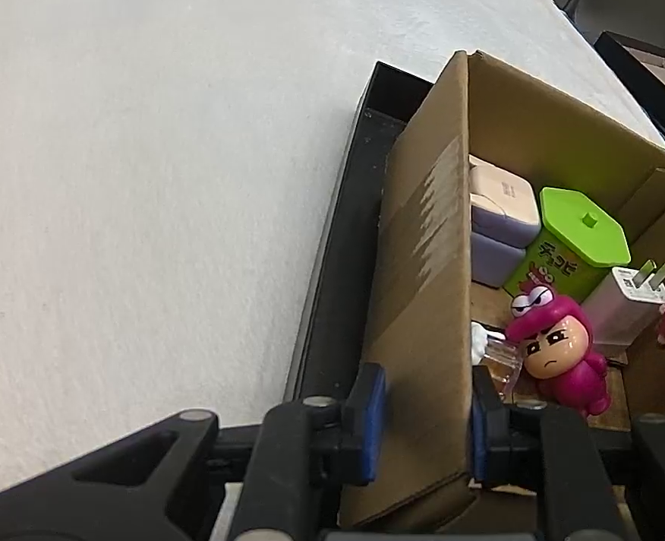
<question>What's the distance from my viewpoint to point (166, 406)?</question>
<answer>21 cm</answer>
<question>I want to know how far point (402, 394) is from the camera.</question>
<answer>16 cm</answer>
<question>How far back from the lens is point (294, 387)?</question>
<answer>20 cm</answer>
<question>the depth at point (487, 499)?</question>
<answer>12 cm</answer>
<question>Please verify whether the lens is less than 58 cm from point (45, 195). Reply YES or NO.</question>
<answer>YES</answer>
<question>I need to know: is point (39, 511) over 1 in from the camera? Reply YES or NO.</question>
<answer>YES</answer>
